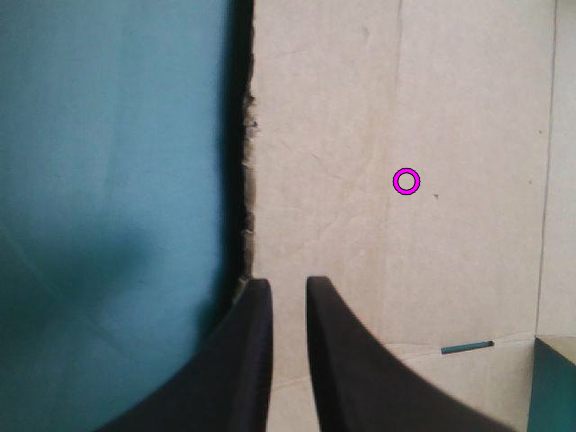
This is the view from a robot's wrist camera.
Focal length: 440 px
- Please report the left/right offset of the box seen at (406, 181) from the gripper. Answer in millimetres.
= right by 69
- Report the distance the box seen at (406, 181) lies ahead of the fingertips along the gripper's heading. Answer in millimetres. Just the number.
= 137
